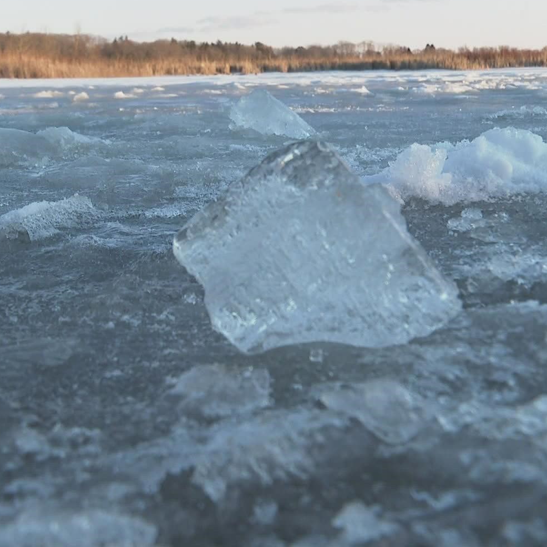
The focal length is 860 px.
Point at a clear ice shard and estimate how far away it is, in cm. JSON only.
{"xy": [313, 258], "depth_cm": 37.0}
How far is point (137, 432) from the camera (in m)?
0.306
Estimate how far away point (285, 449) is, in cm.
29.4
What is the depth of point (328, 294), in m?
0.365
